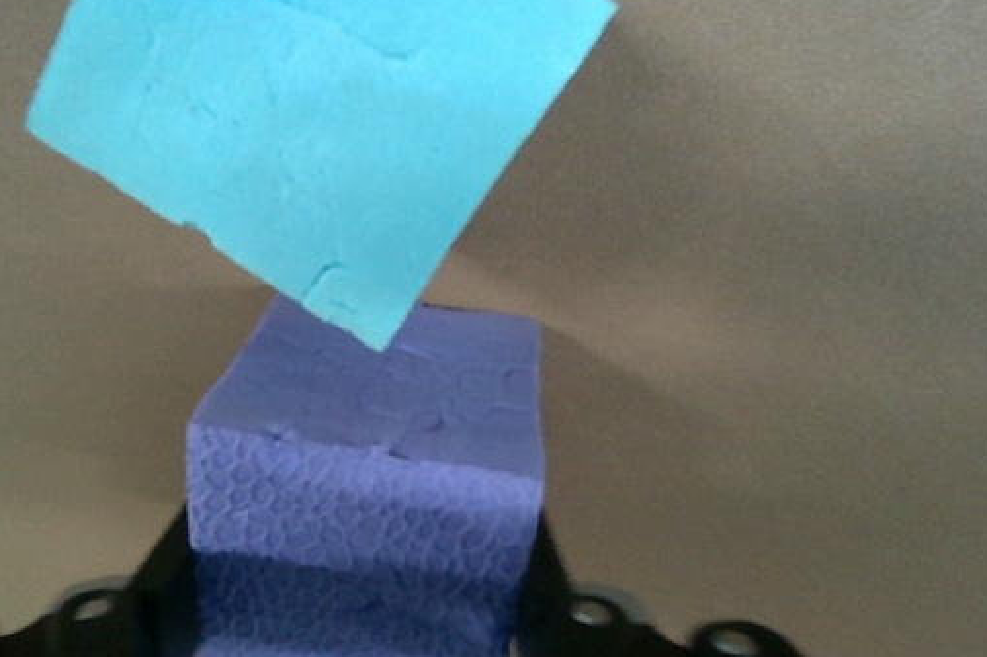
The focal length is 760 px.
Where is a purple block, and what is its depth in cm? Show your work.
Position in the image: (368, 483)
Edge pixels: (188, 494), (536, 529)
Apparent size = √((536 − 188)² + (529 − 494)²) = 350 px
True size ≈ 5.6 cm
Distance from the camera = focal length × true size ÷ apparent size = 760 × 5.6 ÷ 350 = 12.2 cm
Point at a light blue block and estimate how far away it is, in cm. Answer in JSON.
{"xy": [311, 51], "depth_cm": 9.8}
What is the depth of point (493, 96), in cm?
9.7
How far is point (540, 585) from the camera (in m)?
0.123
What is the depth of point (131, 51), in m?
0.101
